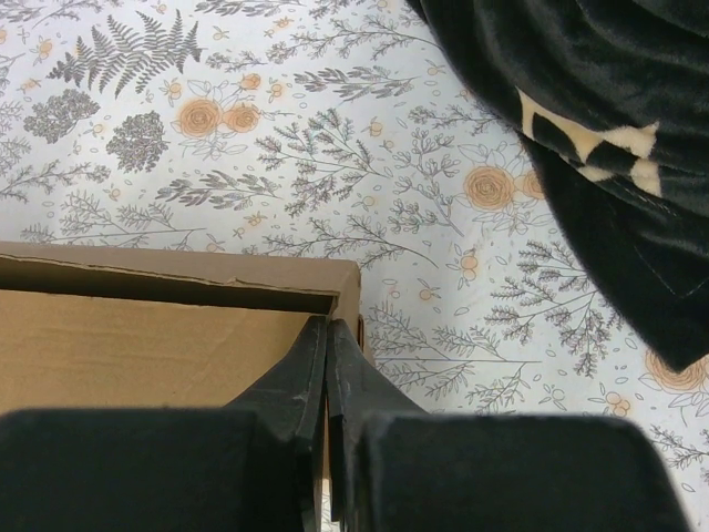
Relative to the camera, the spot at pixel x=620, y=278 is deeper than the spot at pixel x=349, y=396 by 27.5 centimetres.
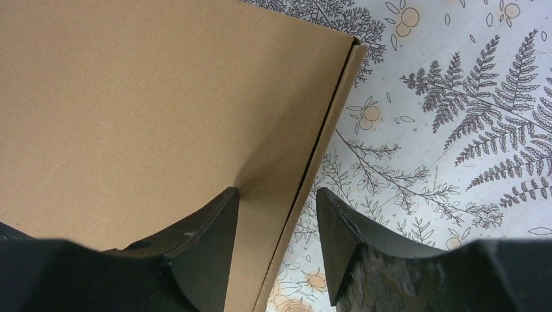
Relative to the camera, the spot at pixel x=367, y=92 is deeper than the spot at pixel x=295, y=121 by 4.4 centimetres.
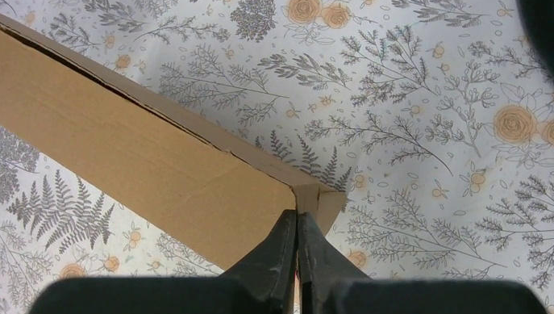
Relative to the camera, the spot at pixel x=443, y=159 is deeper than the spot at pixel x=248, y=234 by 15.1 centimetres.
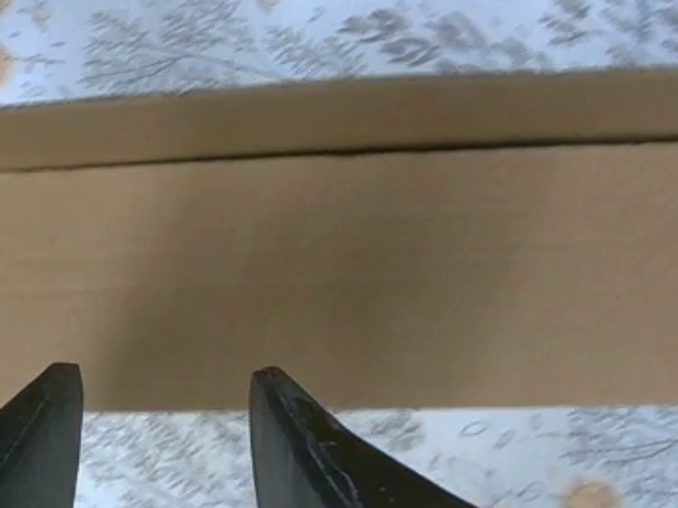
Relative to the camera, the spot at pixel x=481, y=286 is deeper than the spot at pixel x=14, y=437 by 9.9 centimetres.
